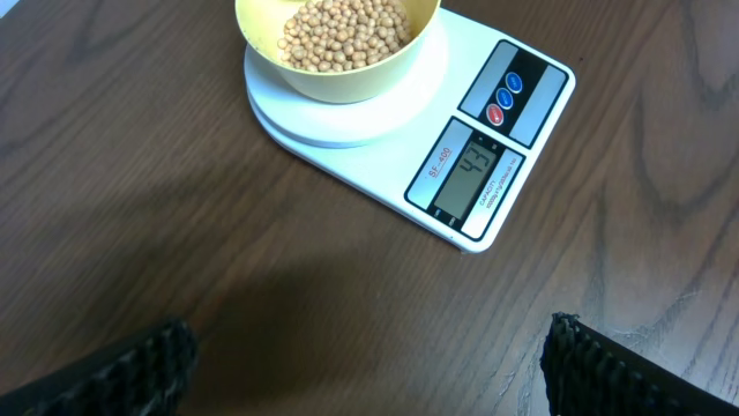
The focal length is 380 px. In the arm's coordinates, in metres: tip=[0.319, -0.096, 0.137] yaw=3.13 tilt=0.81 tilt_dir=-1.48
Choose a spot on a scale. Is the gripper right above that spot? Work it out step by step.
Scale: pixel (434, 146)
Spot straight below the gripper: (395, 344)
Gap right in the image ~ 0.029 m
Gap up in the image ~ 0.122 m
Image right, in the arm's axes = (cos(yaw), sin(yaw)) = (cos(3.13), sin(3.13)) = (-1.000, 0.012)
Image up, in the arm's axes = (-sin(yaw), cos(yaw)) = (-0.012, -1.000)
Move = gap right * image right + gap up * image up = 0.029 * (-1.000, 0.012) + 0.122 * (-0.012, -1.000) = (-0.030, -0.122) m
New position = tip + move = (0.319, -0.096) + (-0.030, -0.122) = (0.289, -0.218) m
Length of the move = sqrt((-0.030)**2 + (-0.122)**2) = 0.126 m
Lined up (within 0.02 m)? 0.126 >= 0.02, so no
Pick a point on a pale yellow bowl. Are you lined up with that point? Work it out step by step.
Pale yellow bowl: pixel (352, 86)
Spot straight below the gripper: (395, 344)
Gap right in the image ~ -0.019 m
Gap up in the image ~ 0.138 m
Image right, in the arm's axes = (cos(yaw), sin(yaw)) = (cos(3.13), sin(3.13)) = (-1.000, 0.012)
Image up, in the arm's axes = (-sin(yaw), cos(yaw)) = (-0.012, -1.000)
Move = gap right * image right + gap up * image up = -0.019 * (-1.000, 0.012) + 0.138 * (-0.012, -1.000) = (0.017, -0.138) m
New position = tip + move = (0.319, -0.096) + (0.017, -0.138) = (0.336, -0.234) m
Length of the move = sqrt(0.017**2 + (-0.138)**2) = 0.139 m
Lined up (within 0.02 m)? 0.139 >= 0.02, so no
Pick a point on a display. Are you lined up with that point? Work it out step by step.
Display: pixel (476, 162)
Spot straight below the gripper: (395, 344)
Gap right in the image ~ 0.056 m
Gap up in the image ~ 0.112 m
Image right, in the arm's axes = (cos(yaw), sin(yaw)) = (cos(3.13), sin(3.13)) = (-1.000, 0.012)
Image up, in the arm's axes = (-sin(yaw), cos(yaw)) = (-0.012, -1.000)
Move = gap right * image right + gap up * image up = 0.056 * (-1.000, 0.012) + 0.112 * (-0.012, -1.000) = (-0.057, -0.111) m
New position = tip + move = (0.319, -0.096) + (-0.057, -0.111) = (0.262, -0.207) m
Length of the move = sqrt((-0.057)**2 + (-0.111)**2) = 0.125 m
Lined up (within 0.02 m)? 0.125 >= 0.02, so no
